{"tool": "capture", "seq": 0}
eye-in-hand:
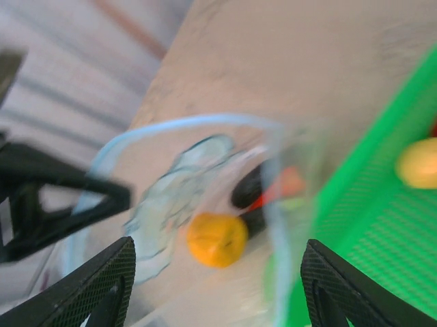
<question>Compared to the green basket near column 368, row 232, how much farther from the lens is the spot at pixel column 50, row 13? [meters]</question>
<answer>0.195</answer>
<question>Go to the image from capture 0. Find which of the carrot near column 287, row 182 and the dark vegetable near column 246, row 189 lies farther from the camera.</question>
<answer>carrot</answer>
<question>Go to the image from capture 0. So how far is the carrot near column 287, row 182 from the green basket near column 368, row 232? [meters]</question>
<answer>0.123</answer>
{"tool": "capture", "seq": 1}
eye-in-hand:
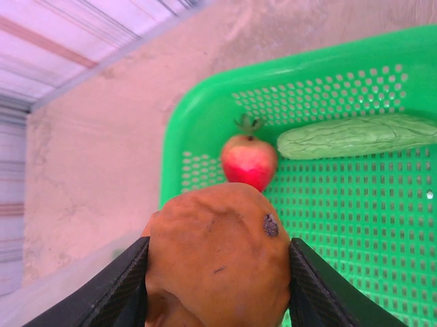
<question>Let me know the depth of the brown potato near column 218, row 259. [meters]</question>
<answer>0.083</answer>
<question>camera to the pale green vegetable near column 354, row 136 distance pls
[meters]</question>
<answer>0.227</answer>
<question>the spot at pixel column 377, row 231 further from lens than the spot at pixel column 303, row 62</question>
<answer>yes</answer>
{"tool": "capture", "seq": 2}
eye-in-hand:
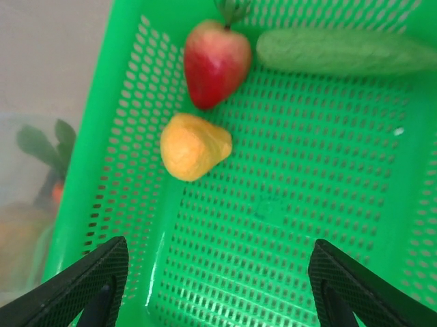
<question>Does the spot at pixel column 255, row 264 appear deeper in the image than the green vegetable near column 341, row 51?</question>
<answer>yes</answer>
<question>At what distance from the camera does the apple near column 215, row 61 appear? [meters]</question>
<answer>0.211</answer>
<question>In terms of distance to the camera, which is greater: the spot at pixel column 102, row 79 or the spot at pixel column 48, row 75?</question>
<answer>spot at pixel column 48, row 75</answer>
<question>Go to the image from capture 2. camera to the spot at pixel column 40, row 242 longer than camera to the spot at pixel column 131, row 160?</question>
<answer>yes</answer>
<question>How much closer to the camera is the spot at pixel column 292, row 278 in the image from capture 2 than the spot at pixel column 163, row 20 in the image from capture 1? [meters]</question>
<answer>0.222</answer>
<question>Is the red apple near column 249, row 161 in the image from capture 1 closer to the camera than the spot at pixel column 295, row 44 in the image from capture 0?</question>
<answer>yes</answer>
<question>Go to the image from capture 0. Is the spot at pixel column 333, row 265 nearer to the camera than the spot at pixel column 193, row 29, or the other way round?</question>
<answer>spot at pixel column 333, row 265</answer>
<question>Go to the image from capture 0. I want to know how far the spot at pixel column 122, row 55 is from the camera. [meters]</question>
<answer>0.654</answer>
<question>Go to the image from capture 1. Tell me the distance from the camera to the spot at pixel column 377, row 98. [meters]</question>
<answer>0.213</answer>
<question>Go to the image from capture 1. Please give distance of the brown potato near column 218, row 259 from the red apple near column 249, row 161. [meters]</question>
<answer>0.180</answer>
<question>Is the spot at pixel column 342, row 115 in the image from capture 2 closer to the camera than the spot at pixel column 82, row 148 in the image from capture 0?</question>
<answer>yes</answer>
